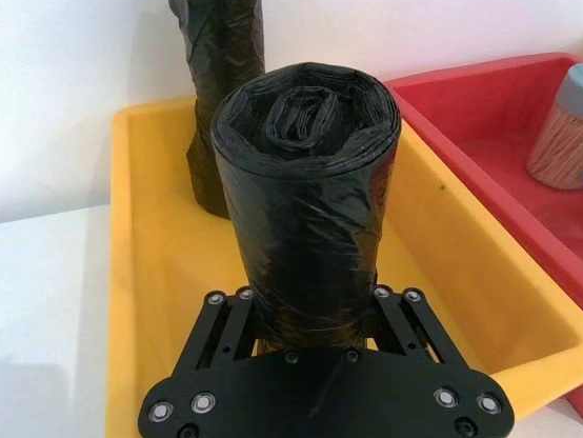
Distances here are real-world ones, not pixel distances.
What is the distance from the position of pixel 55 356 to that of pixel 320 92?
0.686 ft

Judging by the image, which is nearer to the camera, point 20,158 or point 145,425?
point 145,425

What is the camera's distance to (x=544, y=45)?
0.348 m

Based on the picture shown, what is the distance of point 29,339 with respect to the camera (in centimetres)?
23.3

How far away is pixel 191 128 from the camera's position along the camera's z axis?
0.948 feet

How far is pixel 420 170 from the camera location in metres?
0.246

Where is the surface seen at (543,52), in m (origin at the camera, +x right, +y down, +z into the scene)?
(0.218, -0.144, 0.352)

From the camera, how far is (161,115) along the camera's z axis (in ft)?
0.909

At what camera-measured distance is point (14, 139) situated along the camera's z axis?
0.904 ft

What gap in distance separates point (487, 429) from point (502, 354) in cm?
12.4

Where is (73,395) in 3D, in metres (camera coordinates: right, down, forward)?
(-0.112, 0.091, 0.212)

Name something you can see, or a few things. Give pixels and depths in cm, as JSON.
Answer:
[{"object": "wrinkled black garbage bag roll", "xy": [310, 178], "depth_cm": 8.7}]

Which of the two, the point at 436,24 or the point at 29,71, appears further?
the point at 436,24

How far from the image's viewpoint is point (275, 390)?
104 mm

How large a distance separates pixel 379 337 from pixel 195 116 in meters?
0.203

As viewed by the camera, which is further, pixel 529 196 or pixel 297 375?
pixel 529 196

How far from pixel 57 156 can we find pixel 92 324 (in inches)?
4.98

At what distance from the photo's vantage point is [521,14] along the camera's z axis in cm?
32.0
